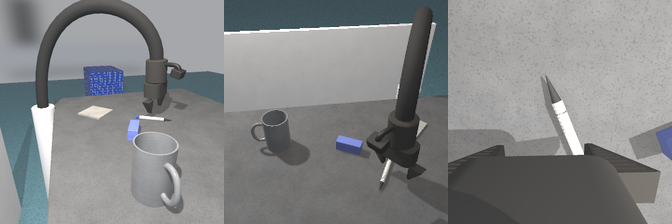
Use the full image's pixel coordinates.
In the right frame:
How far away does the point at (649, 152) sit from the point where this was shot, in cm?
~17.2 cm

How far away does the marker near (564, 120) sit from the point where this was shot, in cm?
~15.3 cm

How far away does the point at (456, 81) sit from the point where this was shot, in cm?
~15.9 cm

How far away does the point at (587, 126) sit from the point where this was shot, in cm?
~16.7 cm

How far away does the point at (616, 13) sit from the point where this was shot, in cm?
~13.8 cm

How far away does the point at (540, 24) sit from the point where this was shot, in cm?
~14.2 cm

